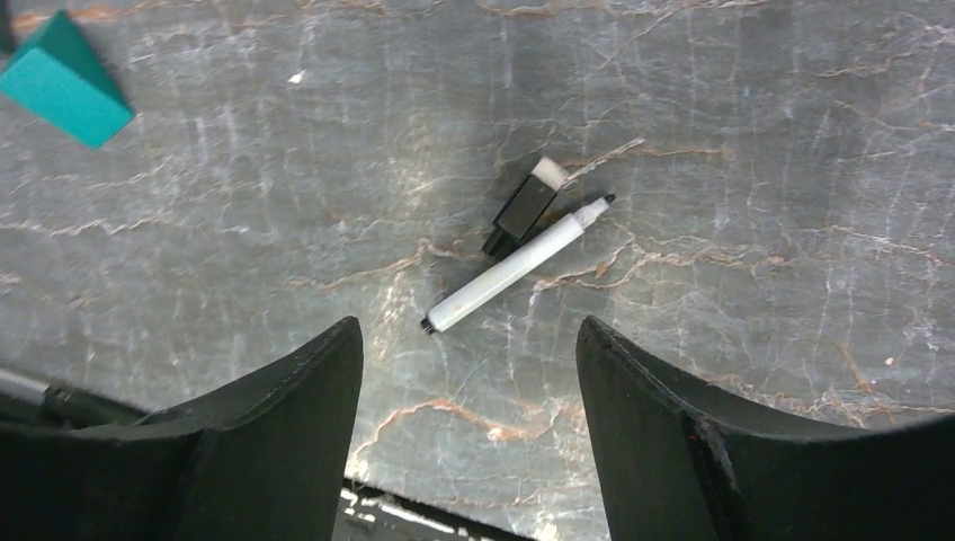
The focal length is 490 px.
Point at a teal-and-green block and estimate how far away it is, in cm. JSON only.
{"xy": [54, 78], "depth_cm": 18.0}
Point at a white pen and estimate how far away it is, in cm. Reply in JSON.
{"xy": [562, 233], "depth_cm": 17.5}
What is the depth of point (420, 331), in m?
0.198
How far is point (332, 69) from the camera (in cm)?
18.3
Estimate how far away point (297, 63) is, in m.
0.184
